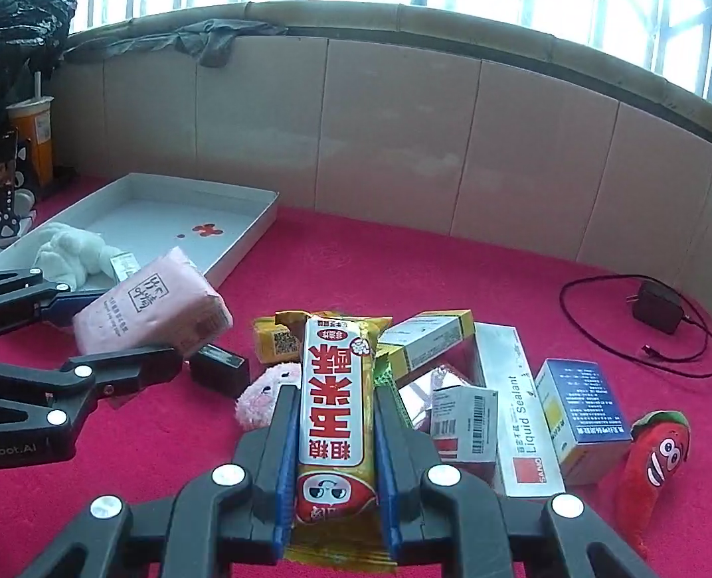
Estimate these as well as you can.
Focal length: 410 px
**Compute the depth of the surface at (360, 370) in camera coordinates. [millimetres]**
Around 111 millimetres.

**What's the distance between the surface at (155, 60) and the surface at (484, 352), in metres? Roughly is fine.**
Around 0.61 metres.

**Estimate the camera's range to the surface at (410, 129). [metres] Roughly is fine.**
Around 0.51 metres.

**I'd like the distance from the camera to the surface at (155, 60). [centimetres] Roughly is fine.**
Around 51 centimetres.

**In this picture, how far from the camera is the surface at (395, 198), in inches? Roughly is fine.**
Around 22 inches.

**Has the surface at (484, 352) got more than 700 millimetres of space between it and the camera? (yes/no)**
No.

